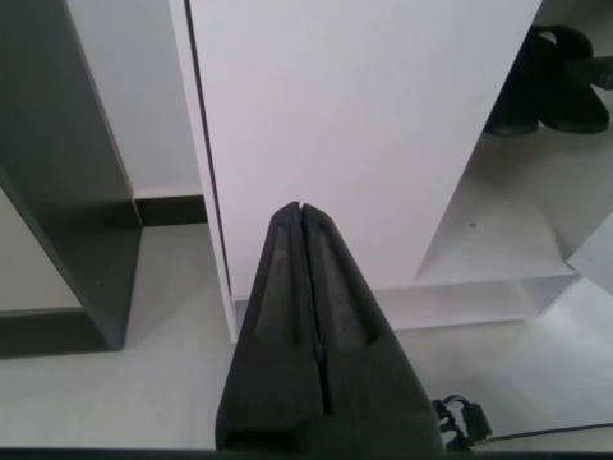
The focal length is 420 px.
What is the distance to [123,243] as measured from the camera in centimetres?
59.8

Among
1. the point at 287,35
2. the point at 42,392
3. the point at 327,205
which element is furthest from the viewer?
the point at 42,392

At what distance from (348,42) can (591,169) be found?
1.245ft

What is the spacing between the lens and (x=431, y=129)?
1.109 feet

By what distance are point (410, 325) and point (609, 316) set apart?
304 millimetres

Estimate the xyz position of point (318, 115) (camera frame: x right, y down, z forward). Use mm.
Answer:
(8, -84, 312)

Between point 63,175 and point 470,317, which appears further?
point 470,317

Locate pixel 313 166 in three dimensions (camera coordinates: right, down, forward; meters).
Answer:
(0.005, -0.052, 0.350)

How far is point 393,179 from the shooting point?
1.227 feet

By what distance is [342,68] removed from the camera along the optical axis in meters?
0.29

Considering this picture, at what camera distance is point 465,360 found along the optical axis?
0.59 meters

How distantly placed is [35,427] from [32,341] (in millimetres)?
113

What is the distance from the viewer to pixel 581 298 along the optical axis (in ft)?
2.20

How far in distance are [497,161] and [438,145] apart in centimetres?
34.9

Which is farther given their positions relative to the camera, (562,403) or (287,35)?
(562,403)

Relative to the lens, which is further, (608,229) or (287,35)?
(608,229)

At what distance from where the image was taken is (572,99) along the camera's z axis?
16.58 inches

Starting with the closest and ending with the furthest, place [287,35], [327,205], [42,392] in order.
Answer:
1. [287,35]
2. [327,205]
3. [42,392]

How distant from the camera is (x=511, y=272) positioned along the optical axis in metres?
0.54

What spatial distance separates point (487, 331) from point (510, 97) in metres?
0.35

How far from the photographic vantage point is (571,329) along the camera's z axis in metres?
0.64

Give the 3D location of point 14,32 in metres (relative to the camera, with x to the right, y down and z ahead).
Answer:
(-0.252, -0.171, 0.338)

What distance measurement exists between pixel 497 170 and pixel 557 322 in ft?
0.78
